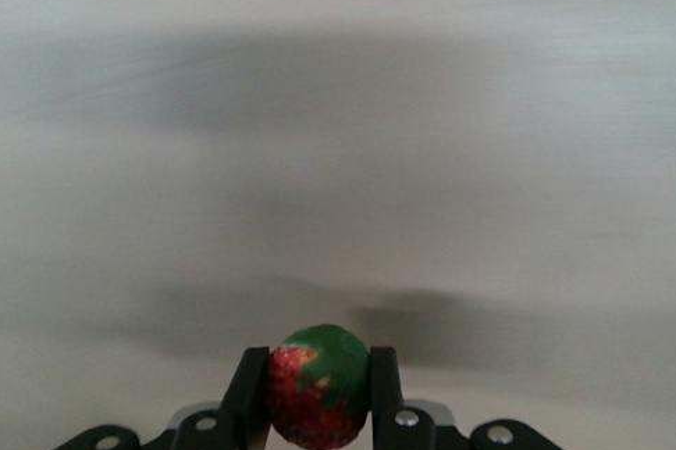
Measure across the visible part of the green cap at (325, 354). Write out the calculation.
Real size: about 2.3 cm
Edges: (325, 324), (325, 406)
Apparent size = 406 - 324 = 82 px
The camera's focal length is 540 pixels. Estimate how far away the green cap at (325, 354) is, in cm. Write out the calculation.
Depth = focal length * real size / apparent size = 540 * 2.3 / 82 = 15.1 cm
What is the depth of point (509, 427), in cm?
10.9
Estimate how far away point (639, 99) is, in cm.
16.4
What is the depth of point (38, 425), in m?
0.223
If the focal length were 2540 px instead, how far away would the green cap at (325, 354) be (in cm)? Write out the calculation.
Depth = focal length * real size / apparent size = 2540 * 2.3 / 82 = 71.2 cm
